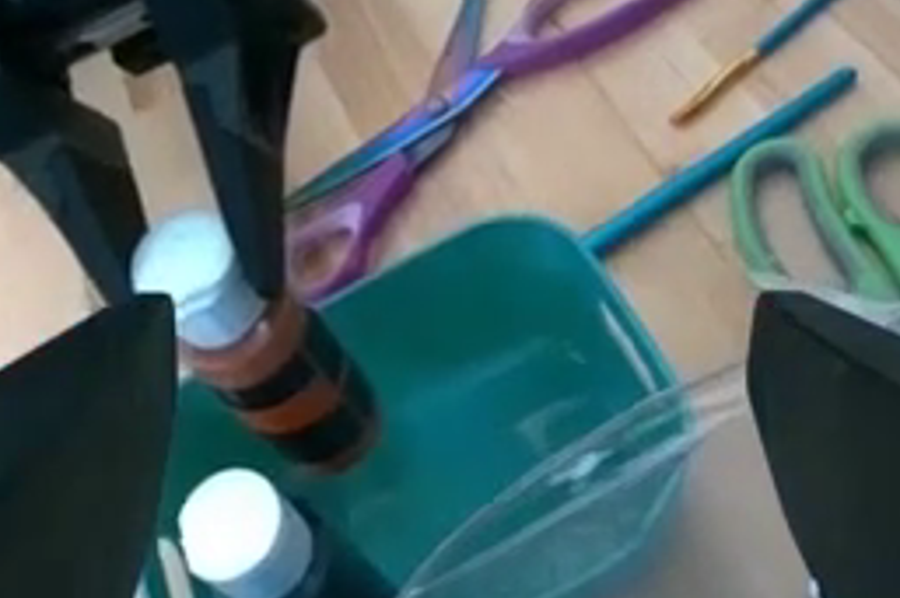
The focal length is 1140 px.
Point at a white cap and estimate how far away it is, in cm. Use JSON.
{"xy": [187, 253], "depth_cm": 26.6}
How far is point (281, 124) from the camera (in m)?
0.283
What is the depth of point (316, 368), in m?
0.288
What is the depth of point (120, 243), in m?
0.272
